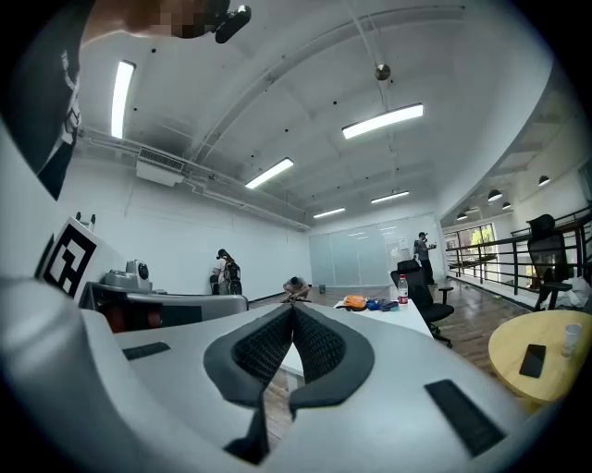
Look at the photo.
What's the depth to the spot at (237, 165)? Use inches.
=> It's roughly 131.9 in from the lens.
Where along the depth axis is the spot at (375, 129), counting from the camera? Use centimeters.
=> 242.4 cm, roughly.
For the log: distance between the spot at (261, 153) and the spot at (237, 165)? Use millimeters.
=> My estimate is 771 mm.
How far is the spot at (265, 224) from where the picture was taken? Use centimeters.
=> It's roughly 483.3 cm from the lens.
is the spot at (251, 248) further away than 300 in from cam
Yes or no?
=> no
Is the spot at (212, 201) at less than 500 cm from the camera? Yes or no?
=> yes
